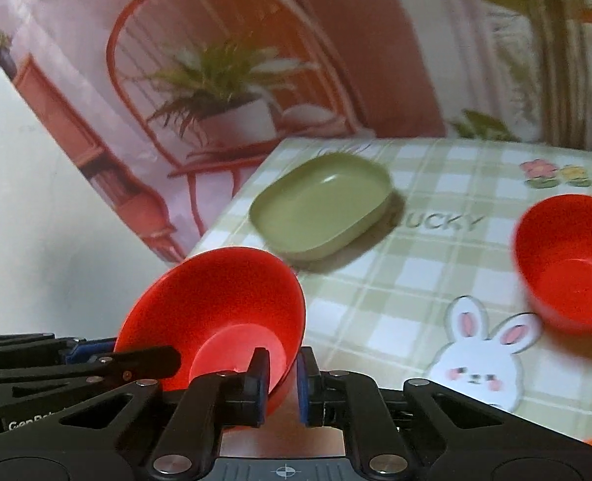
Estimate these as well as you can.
Relative to the camera, is the spot at x=315, y=298 farther off than the smaller red bowl at x=585, y=262?
Yes.
Tell which is farther away: the spot at x=15, y=225 or the spot at x=183, y=396.
The spot at x=15, y=225.
Is the spot at x=357, y=157 set back farther from the camera than the spot at x=345, y=133?
No.
